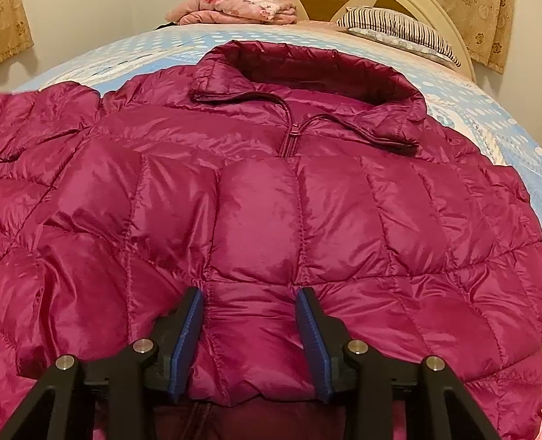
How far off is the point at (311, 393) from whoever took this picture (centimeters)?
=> 8.0 cm.
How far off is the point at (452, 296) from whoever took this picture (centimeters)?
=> 11.5 cm.
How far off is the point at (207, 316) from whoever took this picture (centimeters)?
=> 10.4 cm.
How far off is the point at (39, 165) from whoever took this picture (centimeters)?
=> 14.6 cm.
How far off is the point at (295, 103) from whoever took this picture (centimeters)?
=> 24.2 cm.
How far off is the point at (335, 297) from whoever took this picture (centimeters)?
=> 11.3 cm.
